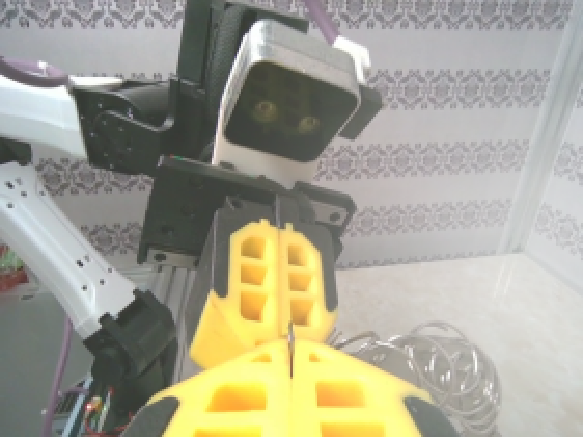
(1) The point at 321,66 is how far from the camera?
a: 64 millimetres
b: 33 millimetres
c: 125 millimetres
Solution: c
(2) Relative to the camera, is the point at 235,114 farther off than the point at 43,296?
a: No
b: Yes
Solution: a
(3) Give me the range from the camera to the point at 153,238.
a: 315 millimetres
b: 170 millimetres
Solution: b
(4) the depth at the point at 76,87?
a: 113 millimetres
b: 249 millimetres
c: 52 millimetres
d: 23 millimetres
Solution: b
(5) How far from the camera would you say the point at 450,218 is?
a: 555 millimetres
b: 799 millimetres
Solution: b
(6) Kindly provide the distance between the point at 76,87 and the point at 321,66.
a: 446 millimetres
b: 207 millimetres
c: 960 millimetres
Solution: b
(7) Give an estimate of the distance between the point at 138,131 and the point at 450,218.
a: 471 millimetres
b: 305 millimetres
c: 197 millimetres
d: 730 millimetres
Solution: d
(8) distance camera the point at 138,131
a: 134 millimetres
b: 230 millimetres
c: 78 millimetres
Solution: b
